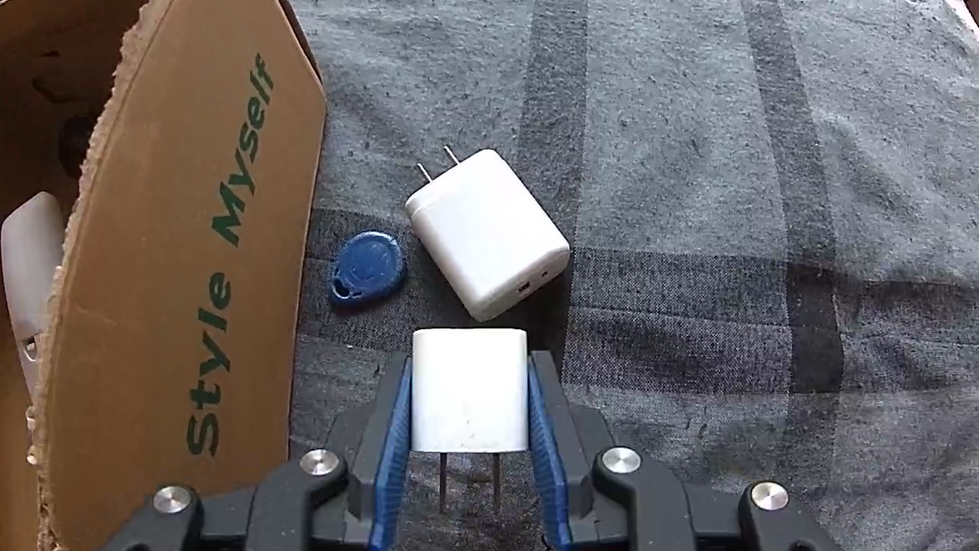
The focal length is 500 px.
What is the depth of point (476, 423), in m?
0.099
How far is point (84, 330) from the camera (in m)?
0.077
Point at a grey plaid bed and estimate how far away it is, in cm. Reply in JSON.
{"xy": [722, 82], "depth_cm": 20.7}
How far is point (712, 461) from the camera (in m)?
0.150
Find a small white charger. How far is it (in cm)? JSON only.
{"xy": [469, 390], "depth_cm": 10.2}
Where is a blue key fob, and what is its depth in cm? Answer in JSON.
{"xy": [368, 269], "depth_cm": 18.6}
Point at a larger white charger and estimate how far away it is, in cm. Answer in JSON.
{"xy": [487, 232], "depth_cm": 17.1}
